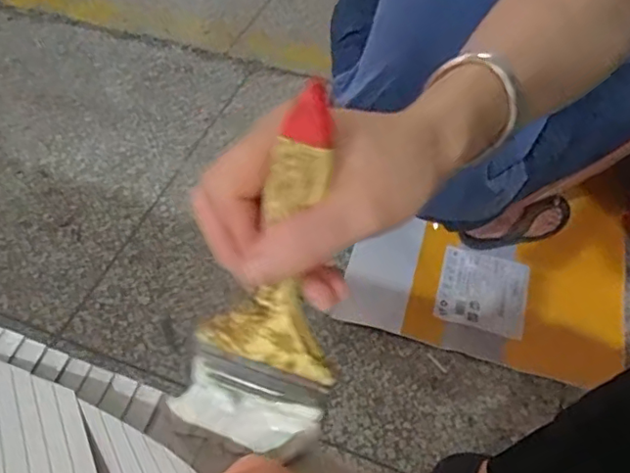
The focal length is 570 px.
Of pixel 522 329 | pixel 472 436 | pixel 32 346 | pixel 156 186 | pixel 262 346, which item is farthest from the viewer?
pixel 156 186

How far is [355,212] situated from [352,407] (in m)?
0.915

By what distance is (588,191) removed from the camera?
135.7 cm

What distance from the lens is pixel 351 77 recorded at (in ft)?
3.679

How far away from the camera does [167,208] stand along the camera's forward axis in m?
1.397

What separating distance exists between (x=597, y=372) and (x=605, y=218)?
376mm

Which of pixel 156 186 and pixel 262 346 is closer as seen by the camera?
pixel 262 346

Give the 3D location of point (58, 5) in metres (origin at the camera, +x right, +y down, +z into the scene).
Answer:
(-0.979, -0.876, 2.164)

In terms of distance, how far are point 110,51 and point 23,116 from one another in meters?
0.398

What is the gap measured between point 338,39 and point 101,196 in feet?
2.263

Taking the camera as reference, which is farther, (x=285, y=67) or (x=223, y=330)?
(x=285, y=67)

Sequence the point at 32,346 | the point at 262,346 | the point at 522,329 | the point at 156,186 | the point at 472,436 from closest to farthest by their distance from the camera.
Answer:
1. the point at 262,346
2. the point at 32,346
3. the point at 472,436
4. the point at 522,329
5. the point at 156,186

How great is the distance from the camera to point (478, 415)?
3.567ft

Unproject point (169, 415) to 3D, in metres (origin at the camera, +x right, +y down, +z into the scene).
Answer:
(-0.081, 0.100, 0.308)

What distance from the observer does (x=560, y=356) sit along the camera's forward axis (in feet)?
3.937

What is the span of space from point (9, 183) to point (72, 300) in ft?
1.496

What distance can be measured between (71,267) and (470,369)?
2.949 feet

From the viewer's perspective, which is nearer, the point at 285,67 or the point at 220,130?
the point at 220,130

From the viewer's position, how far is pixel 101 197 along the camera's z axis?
1.413 m

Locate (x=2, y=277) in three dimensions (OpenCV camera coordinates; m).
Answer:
(-0.715, 0.093, 1.252)

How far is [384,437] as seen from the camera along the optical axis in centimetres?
105.0

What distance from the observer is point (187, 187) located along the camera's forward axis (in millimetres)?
1446

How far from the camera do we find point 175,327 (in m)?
1.179
